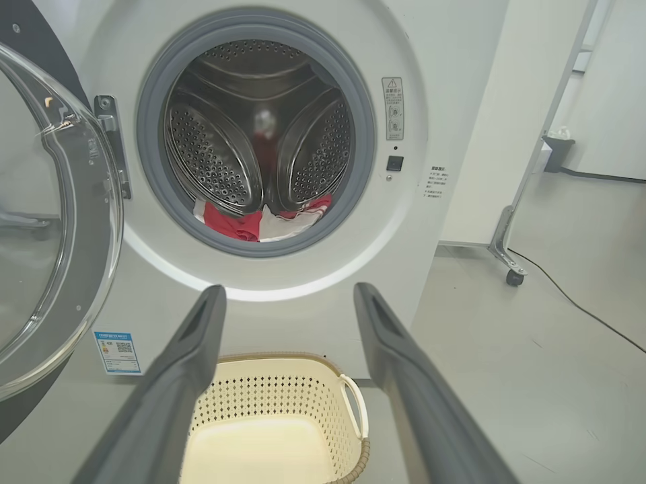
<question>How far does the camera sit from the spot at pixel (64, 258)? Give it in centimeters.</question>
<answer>Roughly 30.6 cm.</answer>
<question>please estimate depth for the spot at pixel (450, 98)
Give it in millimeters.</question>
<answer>Roughly 418 mm.</answer>
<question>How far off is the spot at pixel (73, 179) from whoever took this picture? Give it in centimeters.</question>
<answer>Roughly 29.9 cm.</answer>
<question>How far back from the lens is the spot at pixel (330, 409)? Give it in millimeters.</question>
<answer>Roughly 510 mm.</answer>
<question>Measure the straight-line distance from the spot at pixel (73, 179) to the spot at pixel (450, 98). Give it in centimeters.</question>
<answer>Roughly 43.7 cm.</answer>
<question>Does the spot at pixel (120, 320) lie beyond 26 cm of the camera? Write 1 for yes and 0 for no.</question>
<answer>1</answer>
